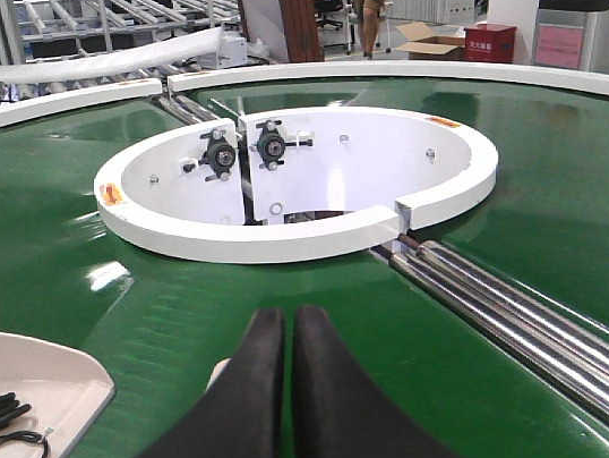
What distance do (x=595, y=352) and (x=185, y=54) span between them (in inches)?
68.41

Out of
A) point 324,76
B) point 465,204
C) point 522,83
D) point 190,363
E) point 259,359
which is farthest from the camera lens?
point 324,76

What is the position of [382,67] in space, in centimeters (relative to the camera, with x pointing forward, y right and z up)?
(163.8, 22.8, 47.3)

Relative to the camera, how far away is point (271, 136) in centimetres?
114.8

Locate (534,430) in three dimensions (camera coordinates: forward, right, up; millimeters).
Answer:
(436, 173, -151)

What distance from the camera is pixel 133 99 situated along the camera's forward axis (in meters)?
1.520

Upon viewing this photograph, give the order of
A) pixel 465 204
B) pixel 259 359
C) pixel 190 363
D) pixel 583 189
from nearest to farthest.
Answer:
pixel 259 359 → pixel 190 363 → pixel 465 204 → pixel 583 189

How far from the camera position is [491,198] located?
82.4 centimetres

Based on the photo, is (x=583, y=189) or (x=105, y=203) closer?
(x=105, y=203)

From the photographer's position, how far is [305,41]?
81.43 inches

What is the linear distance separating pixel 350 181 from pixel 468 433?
31.42 inches

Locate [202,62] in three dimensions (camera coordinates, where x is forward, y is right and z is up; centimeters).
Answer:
(203.4, -37.5, 61.0)

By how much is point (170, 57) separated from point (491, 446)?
179.9 cm

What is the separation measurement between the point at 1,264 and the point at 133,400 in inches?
13.57

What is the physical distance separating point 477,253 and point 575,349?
0.185 metres

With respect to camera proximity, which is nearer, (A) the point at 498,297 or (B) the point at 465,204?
(A) the point at 498,297

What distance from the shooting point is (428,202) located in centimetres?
72.1

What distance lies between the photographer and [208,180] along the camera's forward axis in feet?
3.654

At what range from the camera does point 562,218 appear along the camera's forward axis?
2.485 ft

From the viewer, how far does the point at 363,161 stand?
116.9 cm

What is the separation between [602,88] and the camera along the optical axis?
4.288 ft

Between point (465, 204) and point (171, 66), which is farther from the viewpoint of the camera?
point (171, 66)

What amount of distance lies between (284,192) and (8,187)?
53.7 cm
